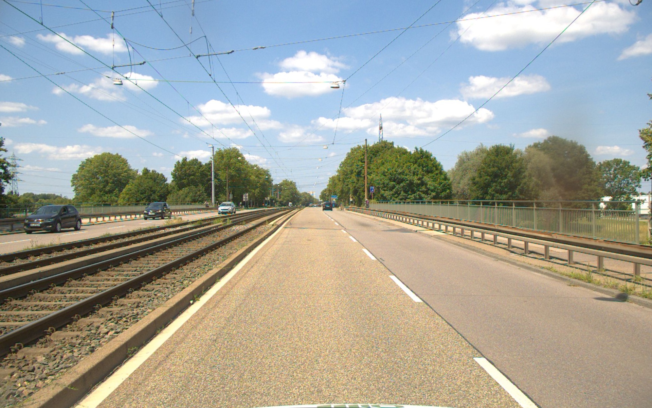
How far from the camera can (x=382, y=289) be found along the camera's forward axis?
9.64 metres

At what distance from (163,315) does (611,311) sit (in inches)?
250

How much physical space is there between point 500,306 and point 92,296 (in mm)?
6256

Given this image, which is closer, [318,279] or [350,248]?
[318,279]

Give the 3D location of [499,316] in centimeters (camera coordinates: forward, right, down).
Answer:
(749, 229, 150)

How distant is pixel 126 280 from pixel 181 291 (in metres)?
2.53

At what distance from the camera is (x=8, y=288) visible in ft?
29.5

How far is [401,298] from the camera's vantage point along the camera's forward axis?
879 cm

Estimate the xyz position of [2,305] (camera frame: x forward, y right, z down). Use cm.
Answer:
(772, -463, 141)

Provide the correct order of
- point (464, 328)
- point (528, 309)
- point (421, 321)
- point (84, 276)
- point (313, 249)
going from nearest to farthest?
point (464, 328) < point (421, 321) < point (528, 309) < point (84, 276) < point (313, 249)

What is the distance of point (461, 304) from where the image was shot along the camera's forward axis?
8345mm

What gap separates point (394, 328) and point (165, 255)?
32.5 ft

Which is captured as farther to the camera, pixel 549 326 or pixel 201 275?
pixel 201 275

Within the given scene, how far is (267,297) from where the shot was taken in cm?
880

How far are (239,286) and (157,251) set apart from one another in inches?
260

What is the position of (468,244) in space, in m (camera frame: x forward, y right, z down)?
(18.86, 4.72, 1.45)

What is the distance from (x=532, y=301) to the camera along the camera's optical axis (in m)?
8.88

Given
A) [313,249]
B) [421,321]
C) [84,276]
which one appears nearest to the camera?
[421,321]

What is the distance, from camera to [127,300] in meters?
8.23

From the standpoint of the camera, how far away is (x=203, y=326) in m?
6.77

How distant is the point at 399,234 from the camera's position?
25.0m

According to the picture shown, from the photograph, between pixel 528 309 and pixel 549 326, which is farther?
pixel 528 309

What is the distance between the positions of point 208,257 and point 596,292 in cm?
904
